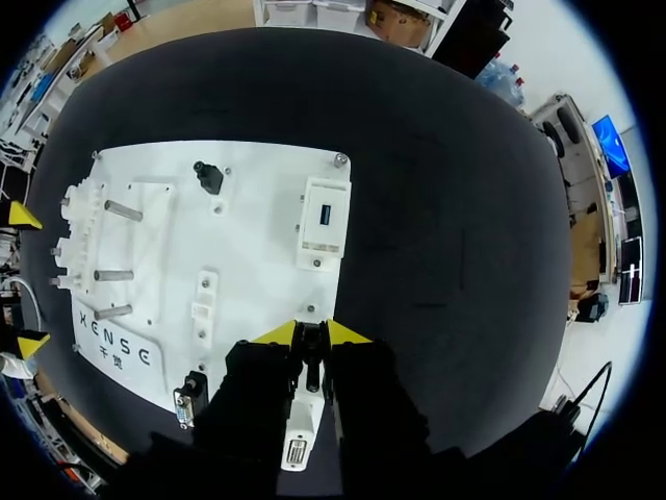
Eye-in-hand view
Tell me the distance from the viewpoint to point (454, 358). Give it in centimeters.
16.1
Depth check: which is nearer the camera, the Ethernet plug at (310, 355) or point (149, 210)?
Ethernet plug at (310, 355)
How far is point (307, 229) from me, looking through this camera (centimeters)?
12.9
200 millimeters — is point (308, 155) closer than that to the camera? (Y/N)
Y
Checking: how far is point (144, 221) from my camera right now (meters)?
0.137
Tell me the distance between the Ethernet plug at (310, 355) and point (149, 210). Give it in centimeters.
16.3
